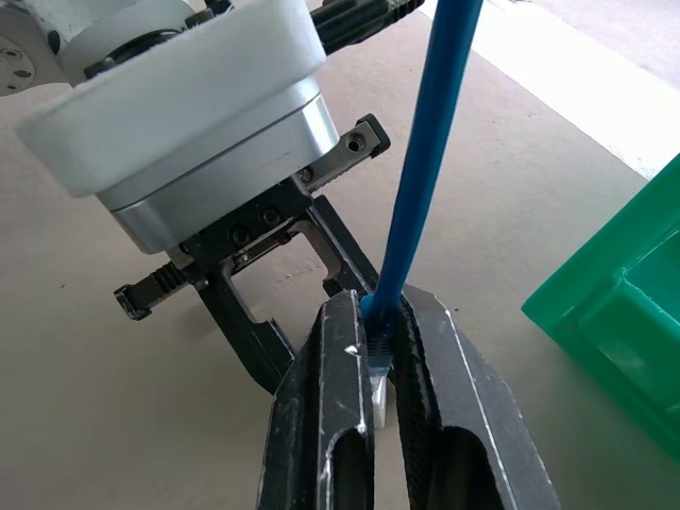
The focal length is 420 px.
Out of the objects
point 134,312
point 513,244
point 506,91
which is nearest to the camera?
point 134,312

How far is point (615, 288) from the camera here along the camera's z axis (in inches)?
4.82

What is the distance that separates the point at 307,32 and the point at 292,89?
0.035ft

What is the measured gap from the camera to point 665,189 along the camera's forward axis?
10.8cm

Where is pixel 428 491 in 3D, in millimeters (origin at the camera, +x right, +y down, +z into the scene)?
(14, 36, 64)

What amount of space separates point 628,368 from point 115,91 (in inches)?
5.93

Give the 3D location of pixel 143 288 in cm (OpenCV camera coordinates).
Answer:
(-6.5, 1.1, 14.3)

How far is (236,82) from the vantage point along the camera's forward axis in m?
0.070

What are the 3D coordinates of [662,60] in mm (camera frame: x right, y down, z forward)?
(176, -105, 222)

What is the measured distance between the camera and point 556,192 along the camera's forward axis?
188 mm

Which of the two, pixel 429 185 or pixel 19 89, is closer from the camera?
pixel 429 185

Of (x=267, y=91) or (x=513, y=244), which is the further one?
(x=513, y=244)

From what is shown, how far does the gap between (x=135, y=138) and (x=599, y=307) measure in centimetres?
13.3

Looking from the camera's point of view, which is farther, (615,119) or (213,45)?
(615,119)

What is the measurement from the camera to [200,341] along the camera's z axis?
0.162m

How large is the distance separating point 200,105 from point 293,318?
0.109 m

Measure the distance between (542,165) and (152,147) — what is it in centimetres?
18.1

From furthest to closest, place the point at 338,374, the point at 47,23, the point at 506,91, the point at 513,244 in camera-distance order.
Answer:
the point at 506,91, the point at 513,244, the point at 47,23, the point at 338,374

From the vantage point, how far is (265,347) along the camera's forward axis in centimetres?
13.1

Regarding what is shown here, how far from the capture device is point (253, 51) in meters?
0.068

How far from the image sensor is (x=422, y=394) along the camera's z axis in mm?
63

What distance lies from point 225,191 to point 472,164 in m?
0.146

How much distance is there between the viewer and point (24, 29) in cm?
12.2
